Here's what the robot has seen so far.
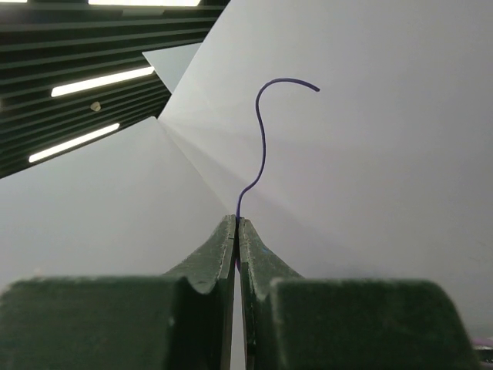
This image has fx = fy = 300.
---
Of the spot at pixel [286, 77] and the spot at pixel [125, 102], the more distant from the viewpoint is the spot at pixel [125, 102].
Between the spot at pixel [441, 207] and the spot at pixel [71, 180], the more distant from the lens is the spot at pixel [71, 180].
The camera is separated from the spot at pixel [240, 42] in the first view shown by 64.1 centimetres.
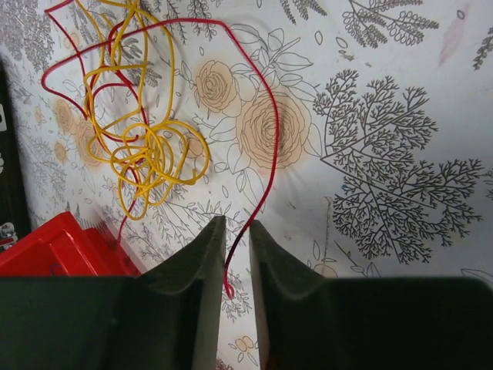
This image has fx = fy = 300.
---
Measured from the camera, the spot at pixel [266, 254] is 9.3 centimetres away.
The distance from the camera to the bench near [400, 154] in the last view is 12.0 centimetres.
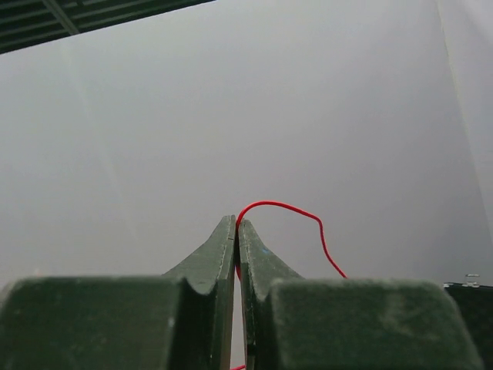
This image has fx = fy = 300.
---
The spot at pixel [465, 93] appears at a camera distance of 68.1 centimetres.
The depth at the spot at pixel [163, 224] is 61.4 centimetres.
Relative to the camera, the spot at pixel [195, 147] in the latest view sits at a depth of 61.7 centimetres.
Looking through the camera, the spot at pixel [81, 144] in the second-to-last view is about 25.7 centimetres away.
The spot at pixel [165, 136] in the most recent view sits 60.8 centimetres from the camera.
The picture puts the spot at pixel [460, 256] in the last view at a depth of 74.1 centimetres.
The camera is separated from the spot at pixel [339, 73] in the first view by 57.5 centimetres.
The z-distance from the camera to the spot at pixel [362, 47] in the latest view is 66.2 centimetres.
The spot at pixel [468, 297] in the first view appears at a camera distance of 68.7 centimetres.
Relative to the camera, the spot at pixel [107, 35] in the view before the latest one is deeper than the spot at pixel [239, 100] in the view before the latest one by 4.6 centimetres.
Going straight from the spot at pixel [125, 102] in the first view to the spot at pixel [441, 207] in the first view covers 351.9 centimetres.
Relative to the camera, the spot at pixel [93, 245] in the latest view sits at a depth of 59.5 centimetres.
